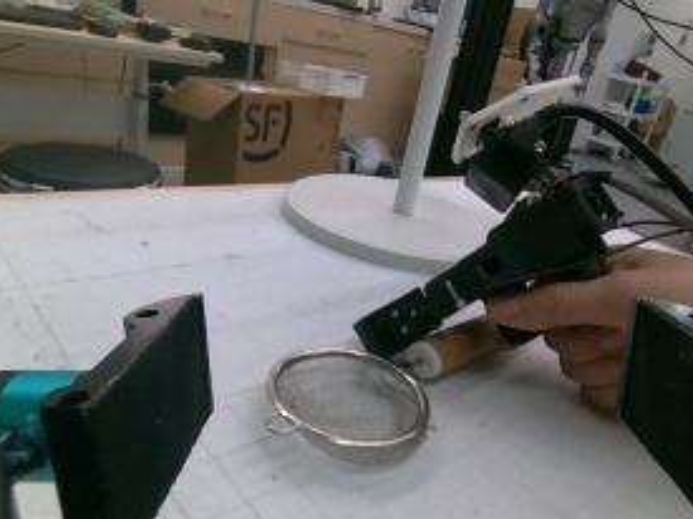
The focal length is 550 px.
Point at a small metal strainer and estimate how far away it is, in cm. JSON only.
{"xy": [349, 399], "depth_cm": 25.5}
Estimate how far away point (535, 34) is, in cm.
318.9
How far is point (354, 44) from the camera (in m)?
2.932
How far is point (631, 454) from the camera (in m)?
0.258
